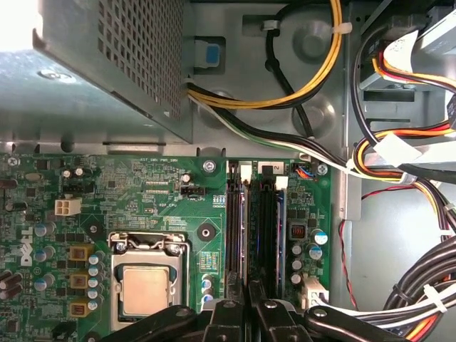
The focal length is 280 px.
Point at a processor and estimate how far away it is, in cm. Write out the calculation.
Pixel: (145, 288)
Endpoints: (123, 290), (169, 293)
Span in pixels = sqrt((169 - 123)^2 + (293 - 290)^2) = 46 px
Physical span: about 3.0 cm
Depth = focal length * physical span / span in pixels = 280 * 3.0 / 46 = 18.3 cm
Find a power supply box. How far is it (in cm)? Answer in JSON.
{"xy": [107, 65], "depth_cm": 6.8}
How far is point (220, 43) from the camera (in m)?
0.194
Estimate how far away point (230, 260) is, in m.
0.163
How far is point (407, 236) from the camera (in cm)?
19.5
